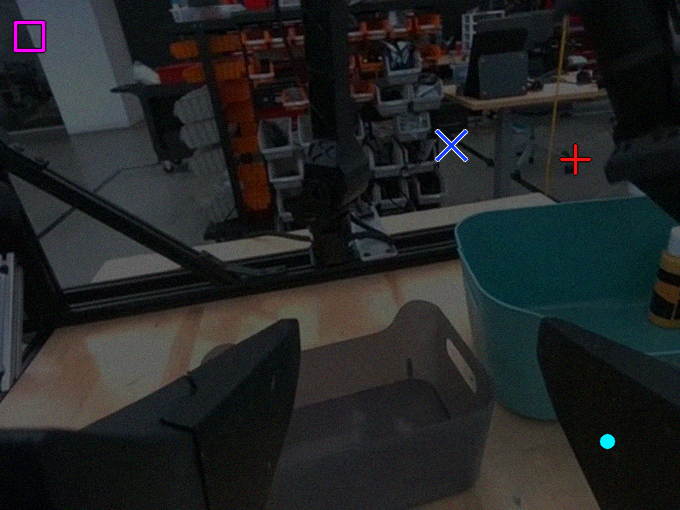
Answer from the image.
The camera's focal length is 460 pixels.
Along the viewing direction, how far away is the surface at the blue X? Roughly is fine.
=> 3.9 m.
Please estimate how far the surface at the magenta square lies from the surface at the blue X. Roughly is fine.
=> 4.1 m.
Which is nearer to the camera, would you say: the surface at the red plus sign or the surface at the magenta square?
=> The surface at the red plus sign.
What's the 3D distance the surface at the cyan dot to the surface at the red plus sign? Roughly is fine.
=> 3.8 m.
